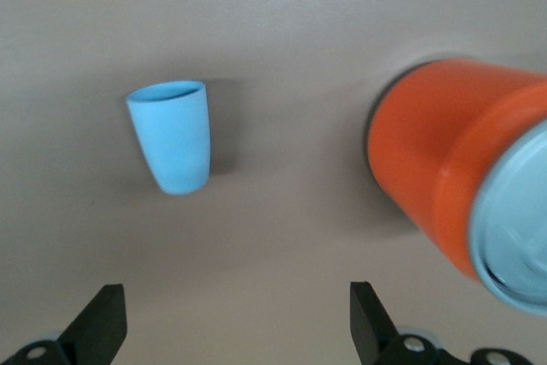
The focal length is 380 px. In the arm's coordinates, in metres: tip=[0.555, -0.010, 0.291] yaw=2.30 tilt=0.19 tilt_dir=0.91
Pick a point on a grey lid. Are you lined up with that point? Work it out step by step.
Grey lid: at (539, 218)
Spot straight below the gripper: (242, 126)
Error right in the picture: about 0.203 m
Error up in the picture: about -0.019 m
Picture right, in the arm's axes = (cos(yaw), sin(yaw)) = (cos(2.30), sin(2.30)) = (-0.666, 0.746)
Picture up, in the arm's axes = (-sin(yaw), cos(yaw)) = (-0.746, -0.666)
Move = error right * picture right + error up * picture up = 0.203 * (-0.666, 0.746) + (-0.019) * (-0.746, -0.666) = (-0.121, 0.164) m
New position = tip + move = (0.555, -0.010) + (-0.121, 0.164) = (0.434, 0.154) m
Distance to move = sqrt((-0.121)^2 + 0.164^2) = 0.204 m
Lined up (within 0.02 m)? 0.204 >= 0.02, so no
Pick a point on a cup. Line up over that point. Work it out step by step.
Cup: at (172, 136)
Spot straight below the gripper: (242, 126)
Error right in the picture: about -0.066 m
Error up in the picture: about 0.008 m, after correcting for the viewing angle (in raw pixels, the point is below the landing spot)
Picture right, in the arm's axes = (cos(yaw), sin(yaw)) = (cos(2.30), sin(2.30)) = (-0.666, 0.746)
Picture up, in the arm's axes = (-sin(yaw), cos(yaw)) = (-0.746, -0.666)
Move = error right * picture right + error up * picture up = -0.066 * (-0.666, 0.746) + 0.008 * (-0.746, -0.666) = (0.038, -0.055) m
New position = tip + move = (0.555, -0.010) + (0.038, -0.055) = (0.593, -0.065) m
Distance to move = sqrt(0.038^2 + (-0.055)^2) = 0.067 m
Lined up to begin with (within 0.02 m)? 0.067 >= 0.02, so no
